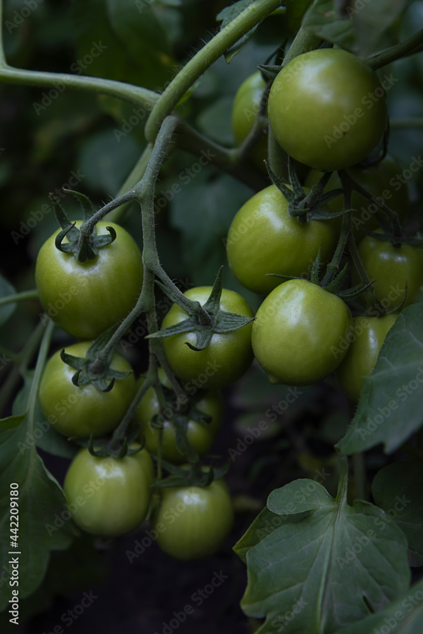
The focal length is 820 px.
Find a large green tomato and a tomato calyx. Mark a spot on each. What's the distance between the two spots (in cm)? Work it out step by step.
Large green tomato: pixel (327, 109), depth ≈ 29.0 cm
Tomato calyx: pixel (215, 321), depth ≈ 32.5 cm
Gap in the image plane ≈ 8.5 cm
Depth gap = 32.5 - 29.0 = 3.5 cm
Distance = sqrt(gap in the image plane^2 + depth gap^2) = sqrt(8.5^2 + 3.5^2) = 9.2 cm
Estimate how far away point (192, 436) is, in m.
0.365
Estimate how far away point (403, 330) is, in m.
0.299
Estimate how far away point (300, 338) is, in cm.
30.5
